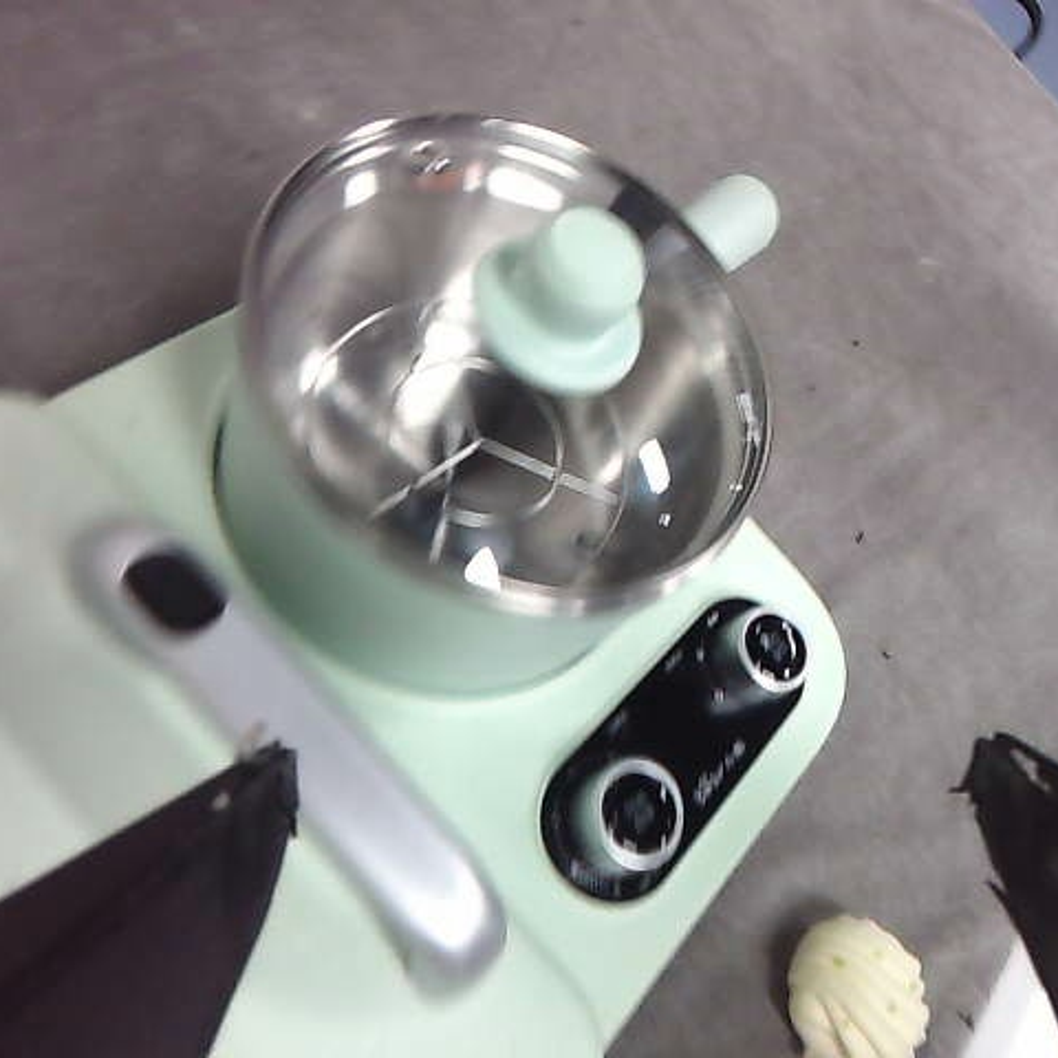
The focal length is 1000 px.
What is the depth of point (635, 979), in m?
0.317
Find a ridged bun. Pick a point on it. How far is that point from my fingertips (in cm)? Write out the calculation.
Where the fingertips would meet: at (645, 770), depth ≈ 12.3 cm
Ridged bun: at (860, 986), depth ≈ 38.0 cm
Ahead = object depth - fingertip depth = 38.0 - 12.3 = 25.7 cm
Right of the fingertips ≈ 8.3 cm
Down from the fingertips ≈ 14.3 cm
Distance = √(ahead² + right² + down²) = √(25.7² + 8.3² + 14.3²) = 30.6 cm
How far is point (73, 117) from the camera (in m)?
0.416
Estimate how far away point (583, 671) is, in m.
0.352
